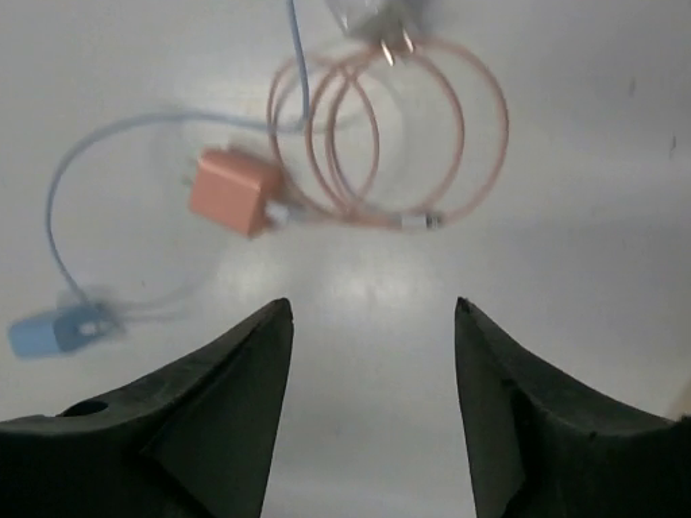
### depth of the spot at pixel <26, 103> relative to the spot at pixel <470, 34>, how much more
I'd say 9.8 centimetres.

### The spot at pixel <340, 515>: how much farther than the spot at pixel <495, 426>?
30.2 centimetres, approximately.

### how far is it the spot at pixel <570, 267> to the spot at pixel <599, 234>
2.5 centimetres or so.

